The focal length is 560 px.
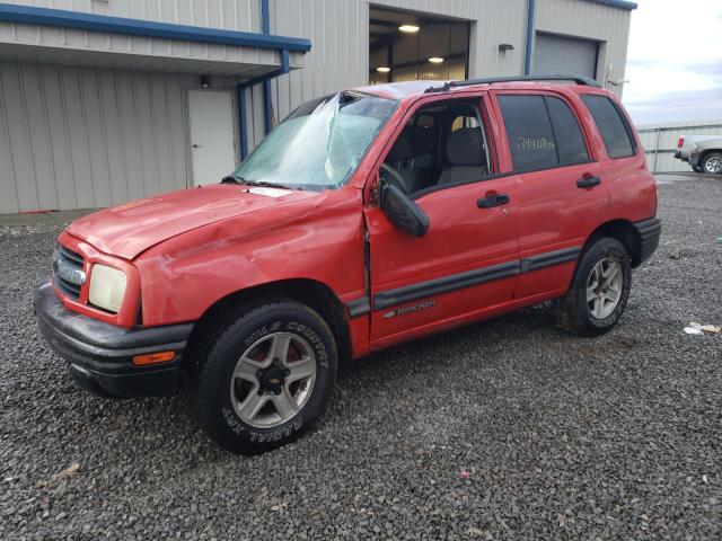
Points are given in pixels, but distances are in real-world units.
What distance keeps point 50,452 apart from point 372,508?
67.7 inches

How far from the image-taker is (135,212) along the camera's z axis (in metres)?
3.12

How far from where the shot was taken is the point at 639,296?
5.55m

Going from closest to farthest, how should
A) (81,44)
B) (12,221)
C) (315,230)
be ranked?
1. (315,230)
2. (81,44)
3. (12,221)

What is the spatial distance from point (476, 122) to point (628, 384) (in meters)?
2.00

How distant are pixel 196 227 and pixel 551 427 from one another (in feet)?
7.08

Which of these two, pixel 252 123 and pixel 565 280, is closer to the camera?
pixel 565 280

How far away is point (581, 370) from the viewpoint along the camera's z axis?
3850 millimetres

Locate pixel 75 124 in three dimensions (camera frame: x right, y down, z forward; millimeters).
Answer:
(-5391, -2754, 10562)

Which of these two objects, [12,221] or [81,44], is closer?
[81,44]

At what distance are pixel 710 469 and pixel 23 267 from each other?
7.20m

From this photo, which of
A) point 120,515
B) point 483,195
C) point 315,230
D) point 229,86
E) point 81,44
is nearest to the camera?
point 120,515

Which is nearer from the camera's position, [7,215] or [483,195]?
[483,195]

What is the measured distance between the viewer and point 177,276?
2.53 metres

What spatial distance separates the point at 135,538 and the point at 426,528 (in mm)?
1189

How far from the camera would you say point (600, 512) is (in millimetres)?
2387

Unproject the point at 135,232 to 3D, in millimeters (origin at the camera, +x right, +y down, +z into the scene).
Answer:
(-1093, -183, 2721)

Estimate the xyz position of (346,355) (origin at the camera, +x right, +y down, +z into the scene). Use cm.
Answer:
(-8, 49, 323)

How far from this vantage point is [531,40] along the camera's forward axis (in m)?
16.2

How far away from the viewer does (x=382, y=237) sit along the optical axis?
3.14 metres

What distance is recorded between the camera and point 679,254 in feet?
24.7

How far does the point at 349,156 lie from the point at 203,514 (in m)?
2.03

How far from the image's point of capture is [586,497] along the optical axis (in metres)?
2.48
